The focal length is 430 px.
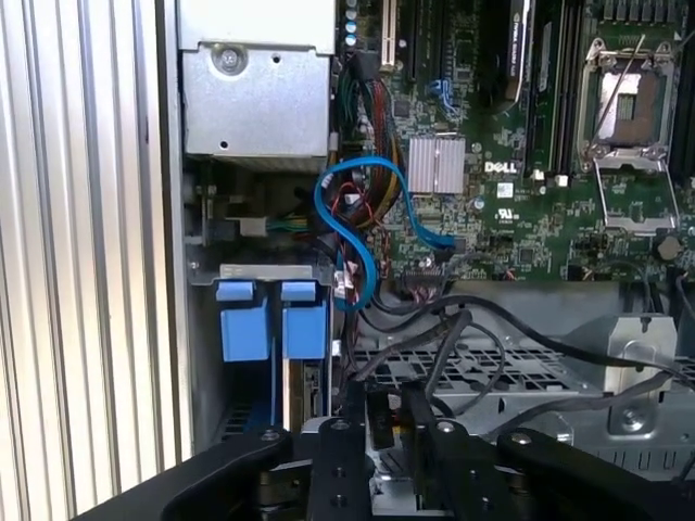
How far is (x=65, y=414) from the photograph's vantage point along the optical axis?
1.190 ft

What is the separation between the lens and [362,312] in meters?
0.352

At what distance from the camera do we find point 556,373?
1.049 ft

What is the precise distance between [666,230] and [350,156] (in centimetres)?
27.5

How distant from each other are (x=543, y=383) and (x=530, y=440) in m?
0.223

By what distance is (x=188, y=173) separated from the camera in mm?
204

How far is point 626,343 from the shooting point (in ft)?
0.941

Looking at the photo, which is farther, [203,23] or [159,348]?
[159,348]

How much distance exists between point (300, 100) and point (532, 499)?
0.550ft

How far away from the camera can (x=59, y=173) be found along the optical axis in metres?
0.336

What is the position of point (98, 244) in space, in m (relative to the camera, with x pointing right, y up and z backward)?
(-0.202, 0.018, -0.346)

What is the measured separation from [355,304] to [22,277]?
279 mm

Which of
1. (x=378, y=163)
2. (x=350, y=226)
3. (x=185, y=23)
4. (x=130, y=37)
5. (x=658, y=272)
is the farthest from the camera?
(x=658, y=272)

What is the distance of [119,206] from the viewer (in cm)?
34.4

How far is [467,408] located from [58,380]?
1.086ft

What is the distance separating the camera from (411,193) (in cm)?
34.0

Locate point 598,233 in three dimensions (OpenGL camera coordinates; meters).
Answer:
(0.211, 0.027, -0.357)

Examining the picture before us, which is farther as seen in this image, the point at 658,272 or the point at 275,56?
the point at 658,272

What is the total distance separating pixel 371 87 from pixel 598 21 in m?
0.211

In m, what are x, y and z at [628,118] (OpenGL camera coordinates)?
(0.228, 0.120, -0.345)

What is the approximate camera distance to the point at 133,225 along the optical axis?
347mm

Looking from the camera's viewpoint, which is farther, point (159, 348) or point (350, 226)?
point (159, 348)

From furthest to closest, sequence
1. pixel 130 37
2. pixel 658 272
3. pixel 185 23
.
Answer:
1. pixel 658 272
2. pixel 130 37
3. pixel 185 23
